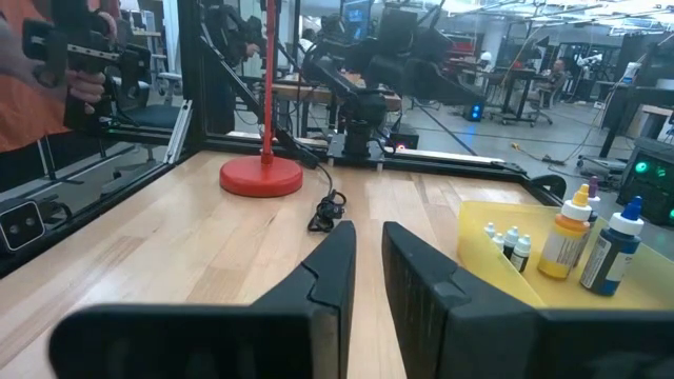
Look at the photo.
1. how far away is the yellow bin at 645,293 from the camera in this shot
403 mm
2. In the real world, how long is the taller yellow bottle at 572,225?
119 mm
